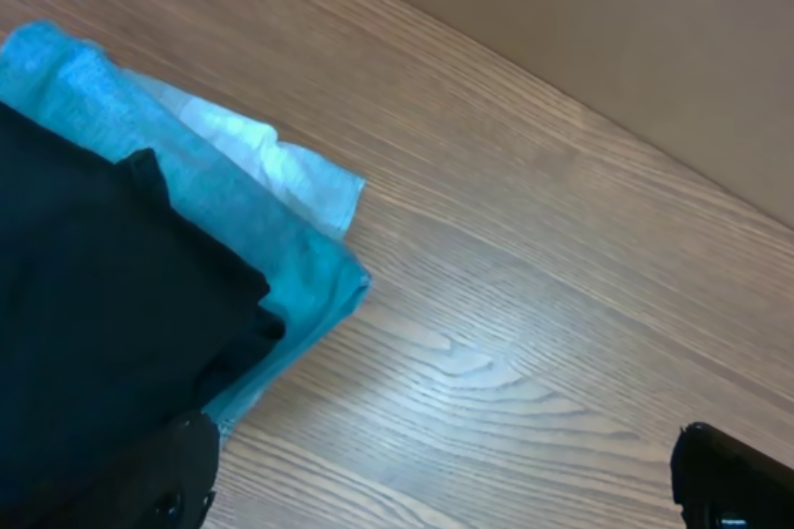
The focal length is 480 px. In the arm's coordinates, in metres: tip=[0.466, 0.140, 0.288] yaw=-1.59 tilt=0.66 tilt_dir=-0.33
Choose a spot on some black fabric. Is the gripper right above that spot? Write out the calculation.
Black fabric: pixel (115, 296)
Going straight down, the gripper lands at: (359, 372)
Error right in the image ~ -0.126 m
Error up in the image ~ 0.042 m
Image right, in the arm's axes = (cos(yaw), sin(yaw)) = (cos(-1.59), sin(-1.59)) = (-0.019, -1.000)
Image up, in the arm's axes = (-sin(yaw), cos(yaw)) = (1.000, -0.019)
Move = error right * image right + error up * image up = -0.126 * (-0.019, -1.000) + 0.042 * (1.000, -0.019) = (0.044, 0.125) m
Goal = tip + move = (0.466, 0.140) + (0.044, 0.125) = (0.510, 0.265) m
Distance to move = sqrt(0.044**2 + 0.125**2) = 0.133 m
Lined up (within 0.02 m)? 0.133 >= 0.02, so no
